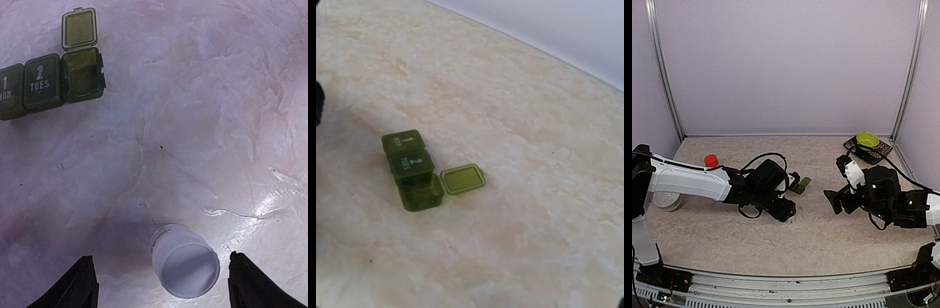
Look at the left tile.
From the tips of the fingers, how far forward along the approach axis is the containers seen at (45,83)? Use a full sentence.
The forward distance from the fingertips along the approach axis to the containers seen at (45,83) is 3.3 inches.
gripper to the small white cup seen at (184,262) move?? left right up down fwd back
Use a full sentence.
To bring the fingertips to the small white cup seen at (184,262), the gripper must move 0.4 inches to the right, 0.1 inches up and 0.0 inches forward.
Check whether the containers seen at (45,83) lies right of the TCP. True or false?
False.
Determine, in the wrist camera frame, whether the TCP must shift up or down to point straight at the containers seen at (45,83). Use a full sentence.
Seen from the hand camera, aiming at the containers seen at (45,83) calls for a shift up.
